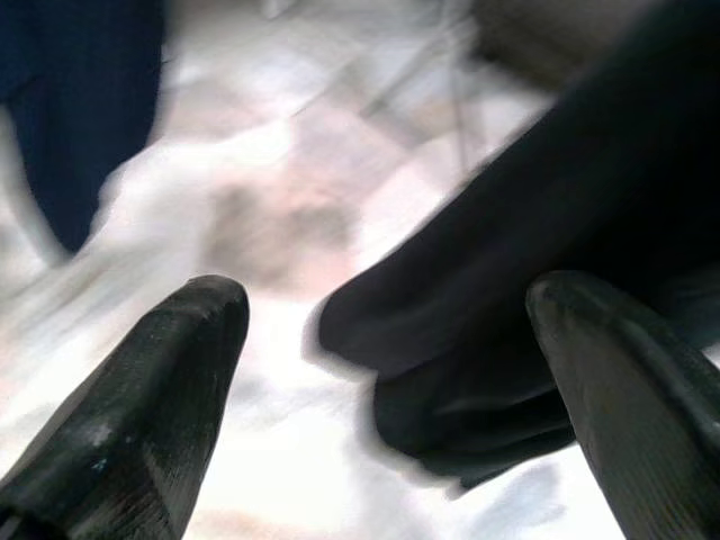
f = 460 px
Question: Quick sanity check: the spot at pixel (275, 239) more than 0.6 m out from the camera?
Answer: yes

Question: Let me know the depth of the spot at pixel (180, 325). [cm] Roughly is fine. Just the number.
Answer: 7

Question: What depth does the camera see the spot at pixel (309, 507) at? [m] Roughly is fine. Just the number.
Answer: 0.68

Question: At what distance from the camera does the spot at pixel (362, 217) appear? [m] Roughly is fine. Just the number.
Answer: 0.94

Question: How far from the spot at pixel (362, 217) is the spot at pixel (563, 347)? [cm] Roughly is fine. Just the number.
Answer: 87

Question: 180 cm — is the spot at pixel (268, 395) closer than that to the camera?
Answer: yes

